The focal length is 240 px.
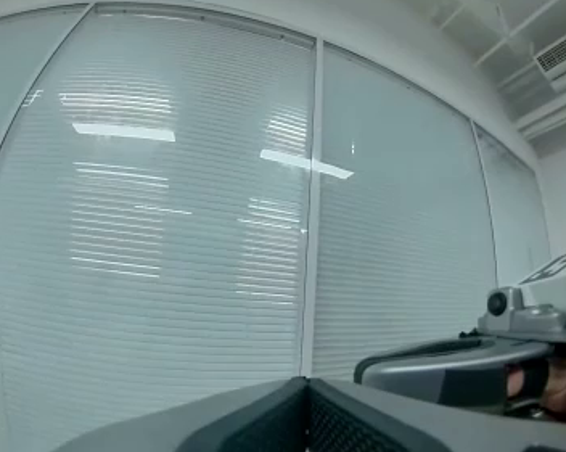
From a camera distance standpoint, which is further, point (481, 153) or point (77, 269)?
point (481, 153)

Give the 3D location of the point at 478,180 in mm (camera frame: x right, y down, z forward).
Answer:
(1147, -303, 1192)

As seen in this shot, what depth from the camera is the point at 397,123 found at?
1.09 metres

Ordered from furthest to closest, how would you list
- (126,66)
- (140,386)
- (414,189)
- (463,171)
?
1. (463,171)
2. (414,189)
3. (126,66)
4. (140,386)

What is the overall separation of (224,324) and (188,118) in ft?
2.21

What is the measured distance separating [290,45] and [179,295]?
1141 mm

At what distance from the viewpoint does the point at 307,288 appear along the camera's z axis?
733 mm

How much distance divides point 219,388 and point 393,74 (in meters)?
1.66

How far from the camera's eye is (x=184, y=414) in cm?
6.3

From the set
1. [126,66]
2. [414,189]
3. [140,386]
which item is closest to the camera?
[140,386]

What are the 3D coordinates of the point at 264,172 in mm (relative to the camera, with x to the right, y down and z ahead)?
(-62, -177, 807)

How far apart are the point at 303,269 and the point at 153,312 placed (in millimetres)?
460

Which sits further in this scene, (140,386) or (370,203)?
(370,203)

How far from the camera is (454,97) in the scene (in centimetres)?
136.2

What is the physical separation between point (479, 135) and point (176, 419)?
78.85 inches

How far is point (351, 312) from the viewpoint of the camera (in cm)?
75.5

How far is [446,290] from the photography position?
899 mm

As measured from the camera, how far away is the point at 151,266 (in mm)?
637

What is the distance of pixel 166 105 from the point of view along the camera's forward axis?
0.77 m

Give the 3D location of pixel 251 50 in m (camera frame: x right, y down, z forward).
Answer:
(-0.142, -0.754, 0.946)

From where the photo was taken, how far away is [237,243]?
0.72 m

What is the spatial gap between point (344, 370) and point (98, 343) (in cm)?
75.0

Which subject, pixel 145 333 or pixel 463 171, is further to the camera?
pixel 463 171
